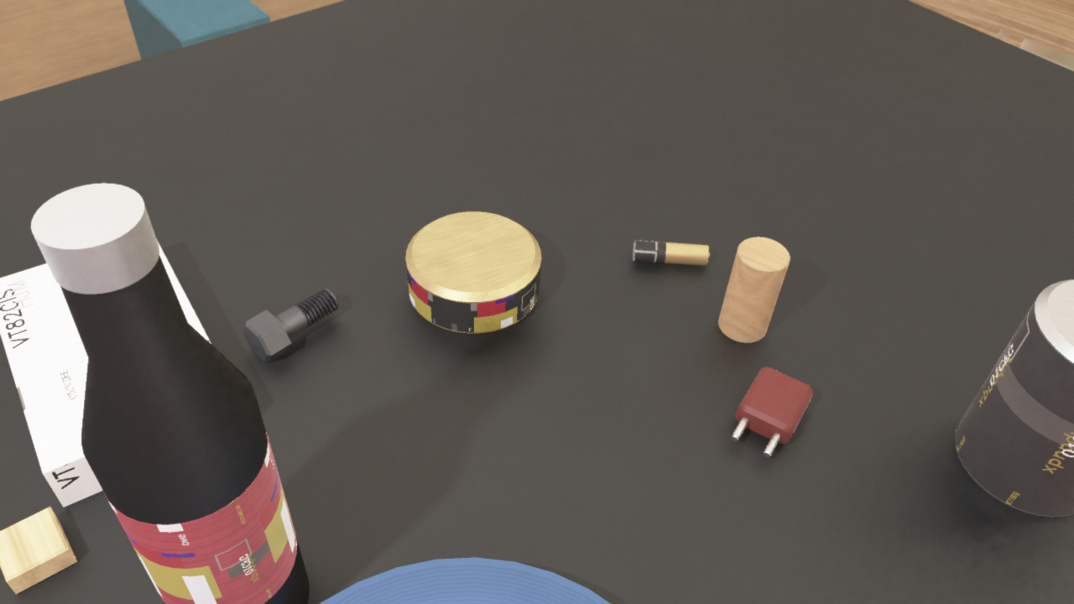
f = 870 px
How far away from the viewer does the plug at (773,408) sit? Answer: about 48 centimeters
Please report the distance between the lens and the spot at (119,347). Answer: about 26 centimeters
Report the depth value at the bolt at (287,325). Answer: about 51 centimeters
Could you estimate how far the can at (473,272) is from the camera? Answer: about 53 centimeters
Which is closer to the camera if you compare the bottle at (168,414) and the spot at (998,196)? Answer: the bottle at (168,414)
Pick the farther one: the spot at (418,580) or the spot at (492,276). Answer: the spot at (492,276)
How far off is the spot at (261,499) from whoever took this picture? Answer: about 33 centimeters
